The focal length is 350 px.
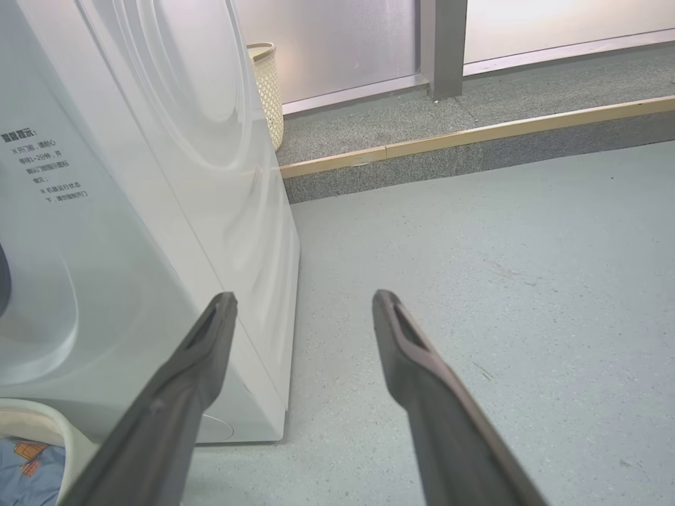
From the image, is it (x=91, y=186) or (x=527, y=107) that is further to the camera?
(x=527, y=107)

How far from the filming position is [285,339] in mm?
567

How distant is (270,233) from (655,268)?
0.689 meters

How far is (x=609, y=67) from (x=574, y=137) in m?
0.345

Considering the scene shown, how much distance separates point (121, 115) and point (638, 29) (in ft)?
4.947

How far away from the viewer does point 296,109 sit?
3.611ft

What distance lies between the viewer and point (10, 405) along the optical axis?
1.196ft

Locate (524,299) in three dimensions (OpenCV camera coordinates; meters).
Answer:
(0.331, 0.082, 0.643)

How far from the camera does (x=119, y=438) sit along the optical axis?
0.193 ft

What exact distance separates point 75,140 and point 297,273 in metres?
0.585

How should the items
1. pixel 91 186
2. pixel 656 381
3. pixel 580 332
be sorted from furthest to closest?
pixel 580 332 → pixel 656 381 → pixel 91 186

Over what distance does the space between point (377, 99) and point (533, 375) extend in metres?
0.909

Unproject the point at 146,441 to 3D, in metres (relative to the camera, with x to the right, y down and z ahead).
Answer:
(-0.035, 0.035, 0.059)

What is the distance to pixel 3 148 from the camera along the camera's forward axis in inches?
7.07

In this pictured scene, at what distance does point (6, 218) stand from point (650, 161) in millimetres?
1219

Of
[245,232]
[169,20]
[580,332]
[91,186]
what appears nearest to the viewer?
[91,186]

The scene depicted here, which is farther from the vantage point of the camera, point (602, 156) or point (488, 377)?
point (602, 156)

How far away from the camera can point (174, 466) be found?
2.45 inches

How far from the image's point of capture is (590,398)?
1.645ft

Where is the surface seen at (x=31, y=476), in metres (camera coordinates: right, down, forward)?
(-0.371, 0.273, 0.372)

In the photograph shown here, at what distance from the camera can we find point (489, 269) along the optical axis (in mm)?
708

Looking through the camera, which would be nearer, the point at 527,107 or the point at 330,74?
the point at 527,107

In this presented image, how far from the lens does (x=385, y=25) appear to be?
3.396ft
